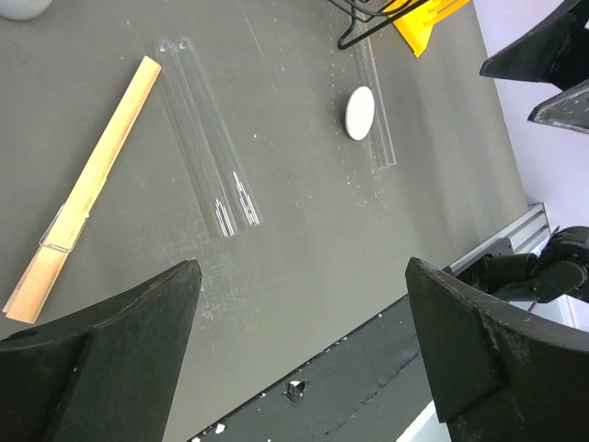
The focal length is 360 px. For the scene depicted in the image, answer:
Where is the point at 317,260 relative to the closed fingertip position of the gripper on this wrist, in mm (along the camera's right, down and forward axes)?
(15, 15, 172)

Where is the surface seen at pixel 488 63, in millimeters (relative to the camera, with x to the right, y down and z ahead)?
(176, -148, 332)

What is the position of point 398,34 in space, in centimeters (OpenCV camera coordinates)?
(13.0, -24.5, 46.6)

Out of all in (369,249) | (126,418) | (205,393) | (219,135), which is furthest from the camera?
(369,249)

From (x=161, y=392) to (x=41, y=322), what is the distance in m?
0.127

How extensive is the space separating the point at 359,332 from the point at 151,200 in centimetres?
22.0

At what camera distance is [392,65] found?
0.445m

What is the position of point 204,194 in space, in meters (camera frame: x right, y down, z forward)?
(-0.069, -0.020, 0.263)

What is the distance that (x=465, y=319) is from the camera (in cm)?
9.4

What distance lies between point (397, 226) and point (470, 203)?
0.187 metres

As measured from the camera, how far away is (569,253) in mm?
396

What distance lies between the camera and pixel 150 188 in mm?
239

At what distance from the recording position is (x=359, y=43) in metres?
0.409

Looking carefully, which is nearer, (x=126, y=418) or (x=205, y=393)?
(x=126, y=418)

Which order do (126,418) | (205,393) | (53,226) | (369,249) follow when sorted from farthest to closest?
(369,249)
(205,393)
(53,226)
(126,418)

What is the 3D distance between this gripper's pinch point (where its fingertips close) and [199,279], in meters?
0.044

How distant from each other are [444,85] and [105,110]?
18.44 inches

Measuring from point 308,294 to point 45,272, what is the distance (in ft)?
0.628

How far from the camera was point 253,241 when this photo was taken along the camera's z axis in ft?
0.929

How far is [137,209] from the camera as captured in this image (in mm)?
232

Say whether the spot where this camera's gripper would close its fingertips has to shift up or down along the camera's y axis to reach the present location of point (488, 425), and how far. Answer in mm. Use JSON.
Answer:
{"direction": "down", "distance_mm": 28}

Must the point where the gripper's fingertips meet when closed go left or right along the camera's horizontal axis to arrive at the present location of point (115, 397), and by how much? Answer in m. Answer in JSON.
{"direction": "left", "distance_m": 0.044}

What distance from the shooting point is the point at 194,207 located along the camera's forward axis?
0.843 ft

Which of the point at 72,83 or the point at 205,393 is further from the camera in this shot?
the point at 205,393

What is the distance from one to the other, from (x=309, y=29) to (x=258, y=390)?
33.6cm

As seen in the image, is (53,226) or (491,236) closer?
(53,226)

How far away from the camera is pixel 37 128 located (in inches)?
8.01
